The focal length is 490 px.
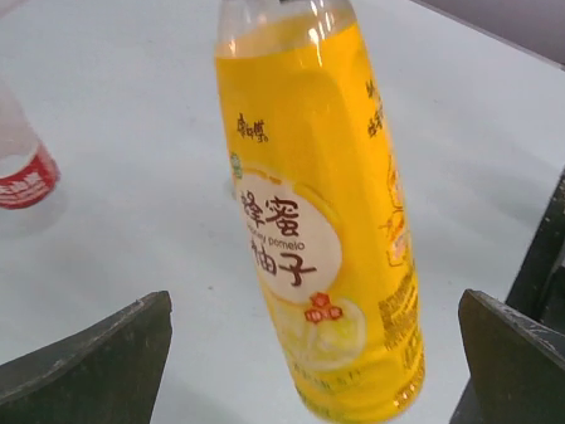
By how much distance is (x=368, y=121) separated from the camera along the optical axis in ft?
0.538

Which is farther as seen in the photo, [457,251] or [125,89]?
[125,89]

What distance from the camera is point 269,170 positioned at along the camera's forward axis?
0.542ft

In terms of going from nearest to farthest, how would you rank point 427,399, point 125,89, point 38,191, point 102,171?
point 427,399
point 38,191
point 102,171
point 125,89

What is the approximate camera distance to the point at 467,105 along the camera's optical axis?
2.020 feet

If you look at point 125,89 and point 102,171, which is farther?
point 125,89

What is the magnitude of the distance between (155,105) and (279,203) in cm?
46.9

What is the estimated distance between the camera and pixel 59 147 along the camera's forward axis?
55.9 cm

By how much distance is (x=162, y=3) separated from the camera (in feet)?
2.294

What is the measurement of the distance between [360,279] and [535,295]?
0.384 meters

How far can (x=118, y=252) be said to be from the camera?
490 millimetres

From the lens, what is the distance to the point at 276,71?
0.151m

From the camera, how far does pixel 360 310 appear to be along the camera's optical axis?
18.5cm

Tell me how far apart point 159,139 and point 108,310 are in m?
0.205

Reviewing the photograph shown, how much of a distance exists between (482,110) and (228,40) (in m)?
0.535

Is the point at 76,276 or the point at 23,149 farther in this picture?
the point at 76,276

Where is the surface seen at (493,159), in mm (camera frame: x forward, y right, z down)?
(569, 251, -63)

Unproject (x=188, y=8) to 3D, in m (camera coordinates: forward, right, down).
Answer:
(0.696, -0.127, -0.276)

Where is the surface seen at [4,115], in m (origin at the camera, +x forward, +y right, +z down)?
(0.409, -0.219, -0.076)

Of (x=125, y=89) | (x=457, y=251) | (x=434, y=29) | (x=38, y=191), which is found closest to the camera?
(x=38, y=191)

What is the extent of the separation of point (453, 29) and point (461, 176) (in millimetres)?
265

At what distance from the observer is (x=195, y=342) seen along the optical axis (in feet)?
1.450

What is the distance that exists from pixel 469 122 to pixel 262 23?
513 mm
